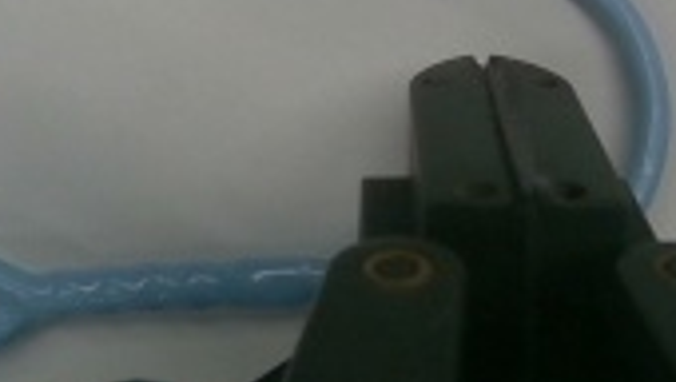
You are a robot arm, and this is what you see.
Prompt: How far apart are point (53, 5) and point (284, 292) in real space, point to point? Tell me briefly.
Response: Straight line: 4.9 cm.

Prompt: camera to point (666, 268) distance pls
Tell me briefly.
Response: Looks like 7.0 cm.

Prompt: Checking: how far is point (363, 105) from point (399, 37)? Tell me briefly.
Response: Roughly 1.0 cm in a straight line.

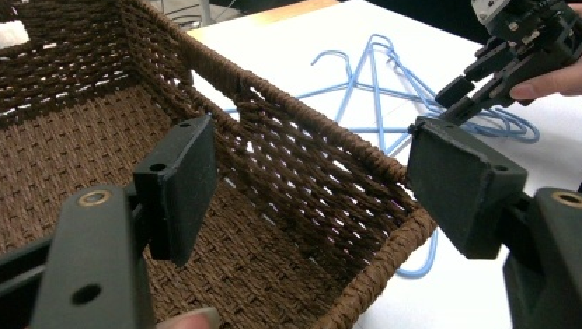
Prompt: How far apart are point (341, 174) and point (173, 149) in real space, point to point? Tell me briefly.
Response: Straight line: 10.6 cm.

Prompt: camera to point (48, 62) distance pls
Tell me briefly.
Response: Looks like 31.5 cm.

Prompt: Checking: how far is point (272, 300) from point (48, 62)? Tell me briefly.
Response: Roughly 33.2 cm in a straight line.

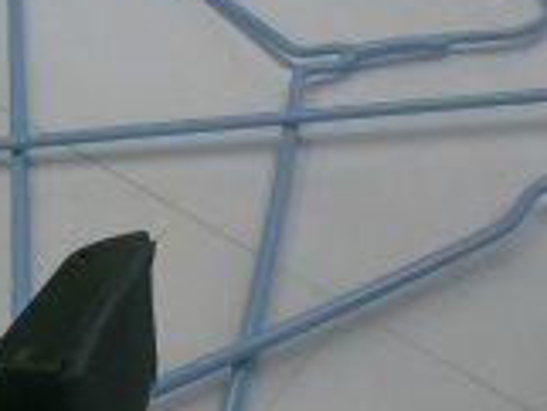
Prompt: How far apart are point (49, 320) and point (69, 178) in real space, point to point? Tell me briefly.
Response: Straight line: 16.2 cm.

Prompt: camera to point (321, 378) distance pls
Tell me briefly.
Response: Looks like 18.0 cm.

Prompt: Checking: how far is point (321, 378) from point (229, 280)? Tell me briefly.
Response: Roughly 4.0 cm in a straight line.

